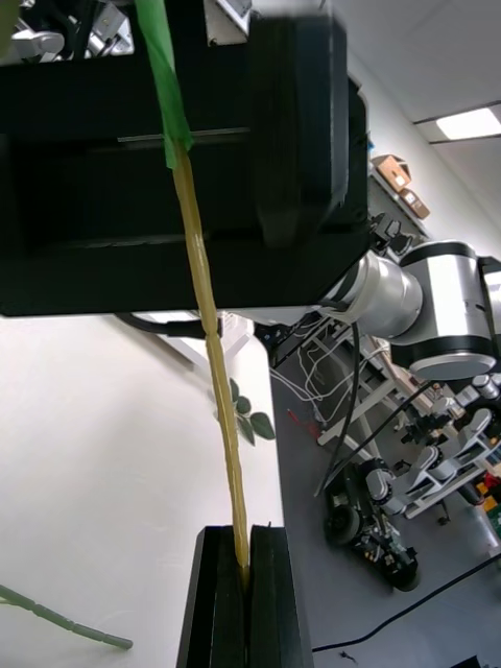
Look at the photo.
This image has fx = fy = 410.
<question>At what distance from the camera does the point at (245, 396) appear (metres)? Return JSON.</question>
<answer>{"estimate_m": 0.781}</answer>
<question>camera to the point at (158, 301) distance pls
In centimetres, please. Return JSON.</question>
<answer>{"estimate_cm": 11.1}</answer>
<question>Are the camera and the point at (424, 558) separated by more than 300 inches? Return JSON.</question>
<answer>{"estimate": false}</answer>
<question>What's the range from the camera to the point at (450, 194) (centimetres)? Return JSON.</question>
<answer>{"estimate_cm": 457.4}</answer>
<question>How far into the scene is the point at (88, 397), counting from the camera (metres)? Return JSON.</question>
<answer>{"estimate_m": 0.479}</answer>
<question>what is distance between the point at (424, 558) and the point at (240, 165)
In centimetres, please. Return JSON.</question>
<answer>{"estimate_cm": 326.4}</answer>
